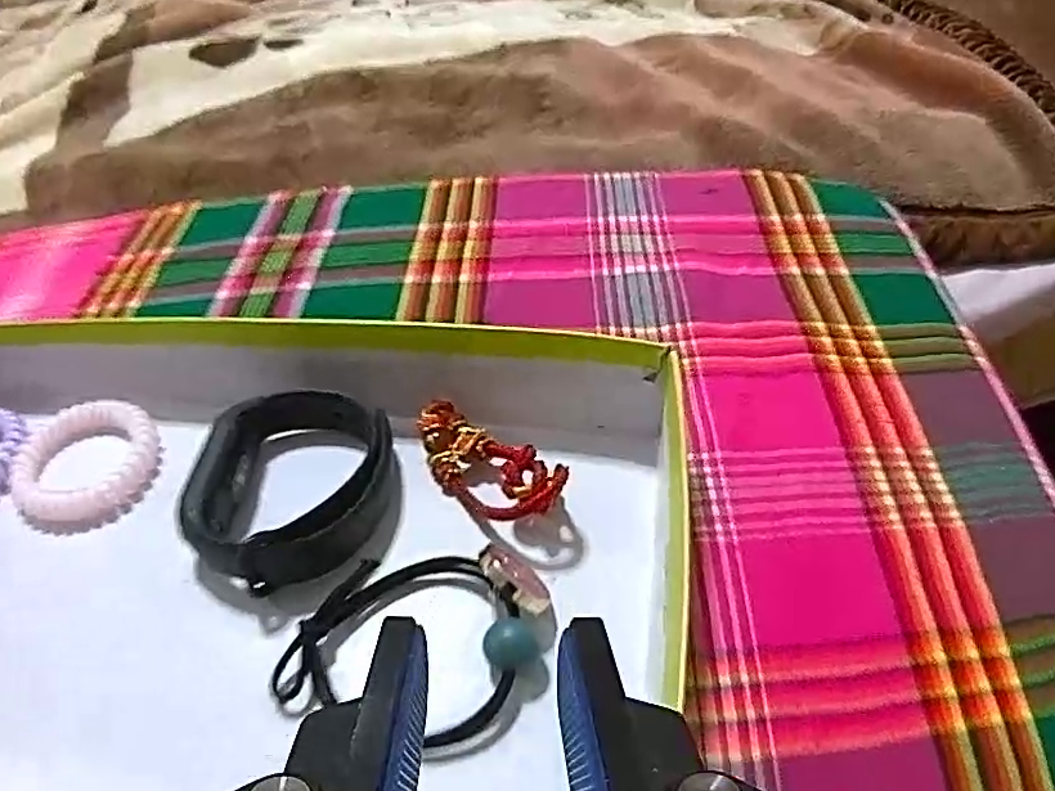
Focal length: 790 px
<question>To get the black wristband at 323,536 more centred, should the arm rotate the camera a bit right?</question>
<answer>no</answer>
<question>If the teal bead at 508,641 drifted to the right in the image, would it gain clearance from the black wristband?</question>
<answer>yes</answer>
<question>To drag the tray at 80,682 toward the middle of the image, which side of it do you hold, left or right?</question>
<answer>right</answer>
